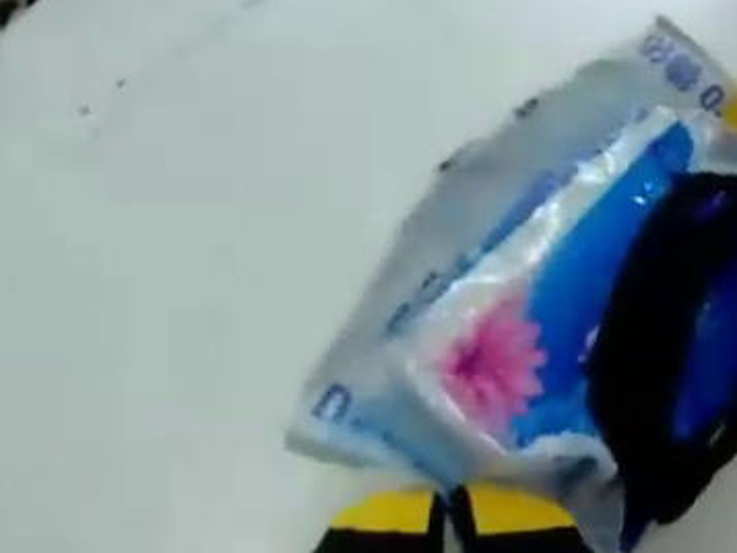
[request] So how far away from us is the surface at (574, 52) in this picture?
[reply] 205 millimetres.
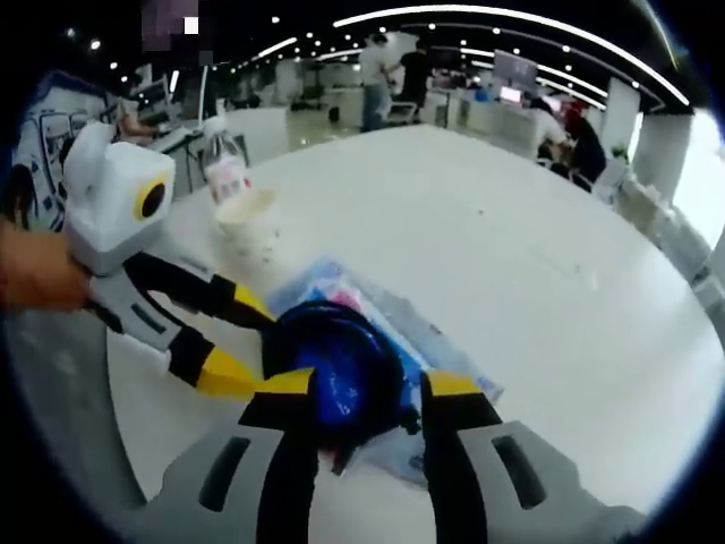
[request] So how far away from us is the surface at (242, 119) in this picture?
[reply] 1483 millimetres.
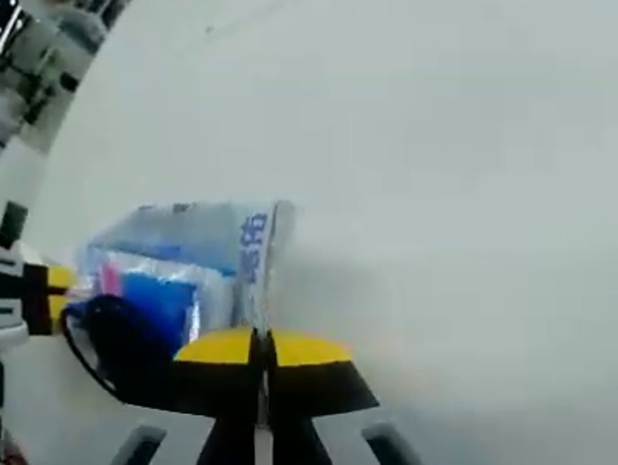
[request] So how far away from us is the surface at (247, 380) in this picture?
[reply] 83 millimetres.
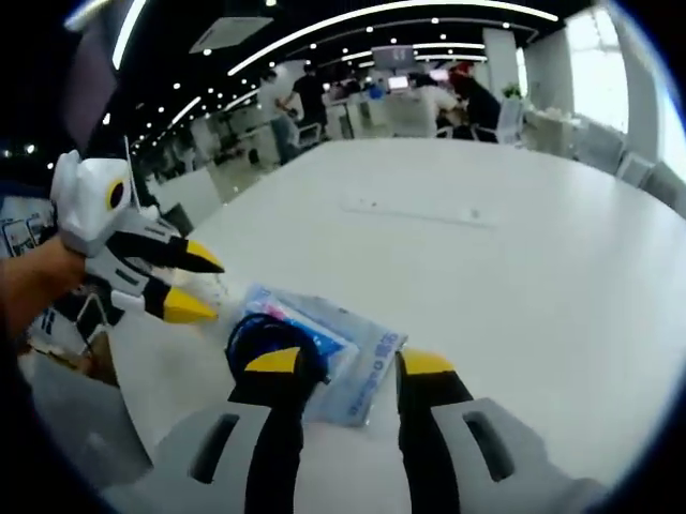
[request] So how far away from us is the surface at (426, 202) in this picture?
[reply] 424 millimetres.
